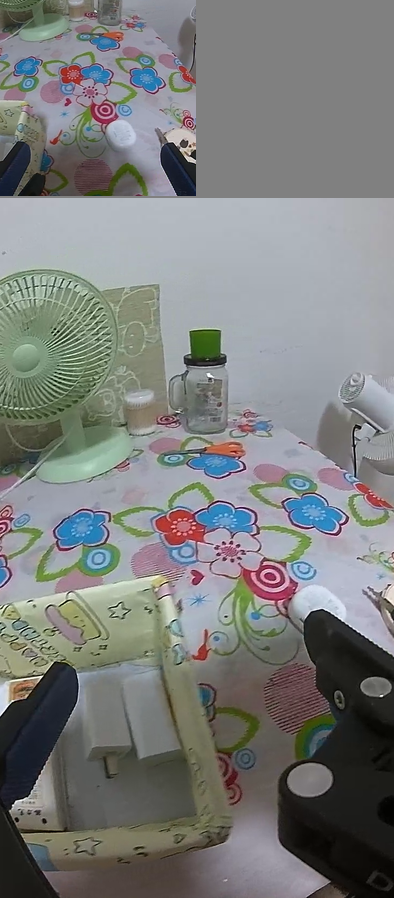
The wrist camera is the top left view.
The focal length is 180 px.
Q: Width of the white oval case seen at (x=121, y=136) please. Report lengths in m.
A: roughly 0.045 m
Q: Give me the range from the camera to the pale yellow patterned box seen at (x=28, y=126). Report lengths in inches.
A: roughly 8.2 in
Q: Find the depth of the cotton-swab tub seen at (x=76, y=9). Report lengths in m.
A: roughly 0.542 m
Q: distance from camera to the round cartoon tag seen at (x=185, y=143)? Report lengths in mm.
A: roughly 263 mm
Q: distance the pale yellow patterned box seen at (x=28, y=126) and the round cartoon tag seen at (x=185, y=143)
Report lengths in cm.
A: roughly 24.8 cm
